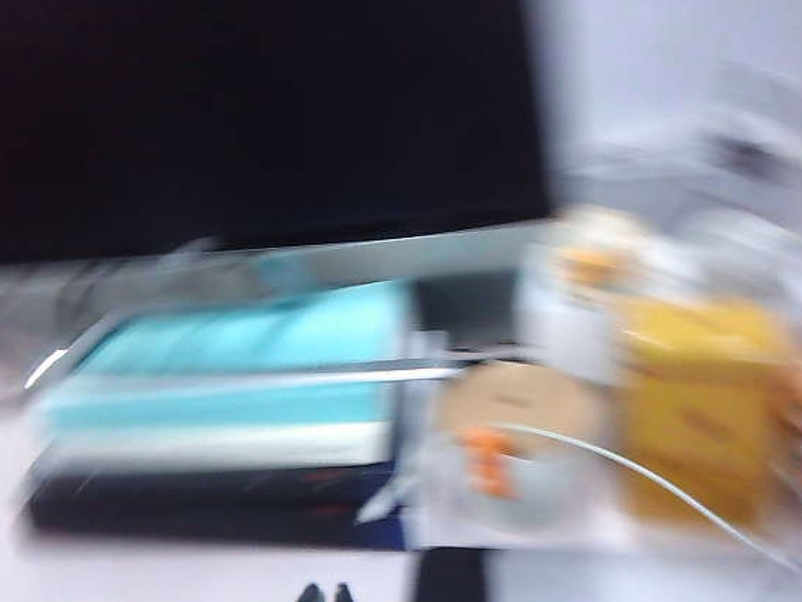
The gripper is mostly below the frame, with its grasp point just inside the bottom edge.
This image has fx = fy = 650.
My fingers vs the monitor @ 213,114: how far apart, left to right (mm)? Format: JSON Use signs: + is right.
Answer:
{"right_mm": -115}
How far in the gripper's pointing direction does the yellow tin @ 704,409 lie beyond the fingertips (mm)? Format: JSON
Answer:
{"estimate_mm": 248}
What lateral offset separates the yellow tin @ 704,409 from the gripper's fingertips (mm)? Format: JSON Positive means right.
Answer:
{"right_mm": 185}
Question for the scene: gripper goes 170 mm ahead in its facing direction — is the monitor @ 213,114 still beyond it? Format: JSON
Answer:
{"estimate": true}
